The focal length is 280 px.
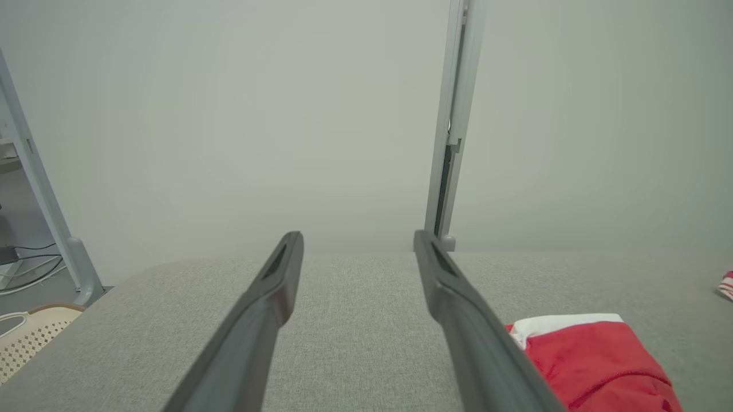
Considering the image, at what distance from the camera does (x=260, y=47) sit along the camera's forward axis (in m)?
0.599

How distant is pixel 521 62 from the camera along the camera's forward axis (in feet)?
2.044

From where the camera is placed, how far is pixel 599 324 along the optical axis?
0.793 feet

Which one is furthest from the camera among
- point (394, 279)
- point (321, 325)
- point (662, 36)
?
point (662, 36)

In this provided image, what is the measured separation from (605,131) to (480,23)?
417 mm

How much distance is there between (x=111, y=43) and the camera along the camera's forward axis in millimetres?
576

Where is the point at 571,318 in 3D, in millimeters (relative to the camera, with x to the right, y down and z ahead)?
(187, 93, 253)

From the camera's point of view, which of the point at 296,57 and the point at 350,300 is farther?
the point at 296,57

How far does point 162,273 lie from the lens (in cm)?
42.2

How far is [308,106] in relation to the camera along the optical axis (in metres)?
0.654

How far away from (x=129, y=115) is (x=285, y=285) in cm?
81.5

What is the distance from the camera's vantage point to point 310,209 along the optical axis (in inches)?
29.91

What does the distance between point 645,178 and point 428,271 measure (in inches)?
38.87

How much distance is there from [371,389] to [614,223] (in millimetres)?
913

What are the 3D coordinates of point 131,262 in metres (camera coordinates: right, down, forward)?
(-0.690, 0.133, 0.801)

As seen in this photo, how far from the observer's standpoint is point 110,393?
23.1cm

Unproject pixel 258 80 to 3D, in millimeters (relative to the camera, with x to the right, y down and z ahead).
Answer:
(-245, -306, 627)

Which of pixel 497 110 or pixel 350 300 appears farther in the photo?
pixel 497 110

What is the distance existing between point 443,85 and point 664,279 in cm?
53.9

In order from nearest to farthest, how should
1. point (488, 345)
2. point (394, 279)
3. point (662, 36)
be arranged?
point (488, 345)
point (394, 279)
point (662, 36)

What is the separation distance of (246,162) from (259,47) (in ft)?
0.855

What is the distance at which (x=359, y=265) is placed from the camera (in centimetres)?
43.3

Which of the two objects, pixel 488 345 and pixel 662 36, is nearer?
pixel 488 345
